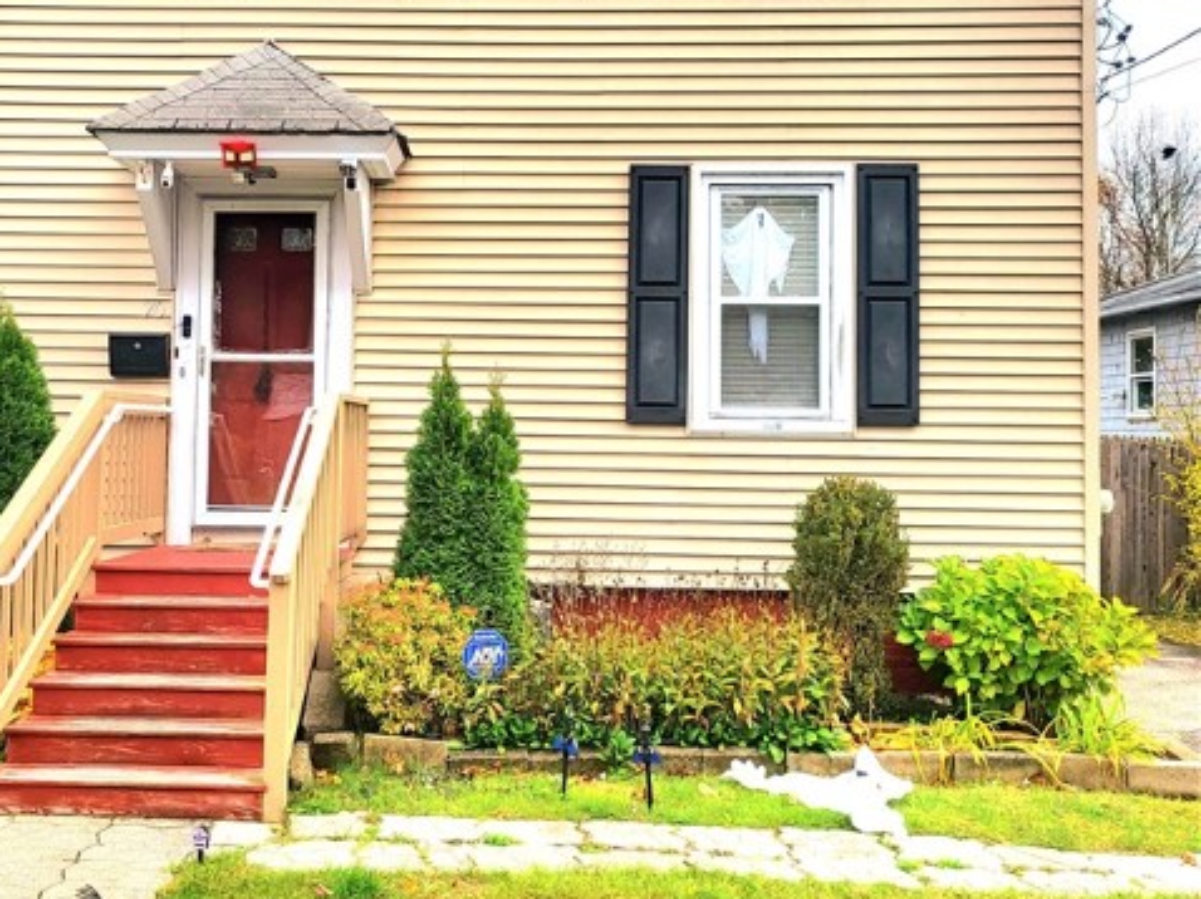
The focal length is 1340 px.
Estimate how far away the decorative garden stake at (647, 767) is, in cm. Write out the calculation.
Opposite edges: (648, 725), (648, 809)
True size ≈ 35.2 cm
Apparent size = 809 - 725 = 84 px
Distance = focal length * true size / apparent size = 1340 * 35.2 / 84 = 561.5 cm
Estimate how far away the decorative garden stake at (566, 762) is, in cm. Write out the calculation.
Opposite edges: (570, 720), (565, 795)
True size ≈ 34.6 cm
Apparent size = sqrt((570 - 565)^2 + (795 - 720)^2) = 75 px
Distance = focal length * true size / apparent size = 1340 * 34.6 / 75 = 618.2 cm
